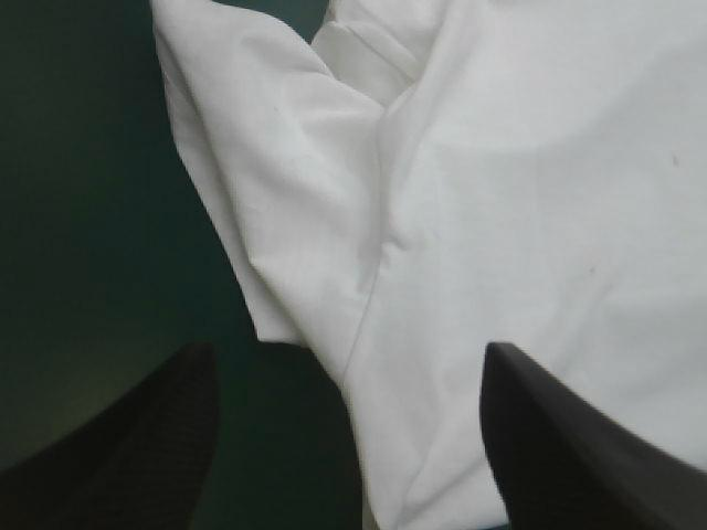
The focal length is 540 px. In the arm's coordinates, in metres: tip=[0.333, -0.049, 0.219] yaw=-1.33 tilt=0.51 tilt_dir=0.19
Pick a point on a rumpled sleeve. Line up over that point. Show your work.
Rumpled sleeve: at (266, 199)
Going straight down, the gripper lands at: (346, 353)
Offset right in the picture ≈ -0.032 m
Offset up in the picture ≈ 0.066 m
Picture right, in the arm's axes = (cos(yaw), sin(yaw)) = (cos(-1.33), sin(-1.33)) = (0.238, -0.971)
Picture up, in the arm's axes = (-sin(yaw), cos(yaw)) = (0.971, 0.238)
Move = offset right · picture right + offset up · picture up = -0.032 · (0.238, -0.971) + 0.066 · (0.971, 0.238) = (0.056, 0.047) m
Goal = tip + move = (0.333, -0.049) + (0.056, 0.047) = (0.389, -0.002) m
Length of the move = √(0.056² + 0.047²) = 0.073 m
Lined up already (within 0.02 m)? 0.073 ≥ 0.02, so no
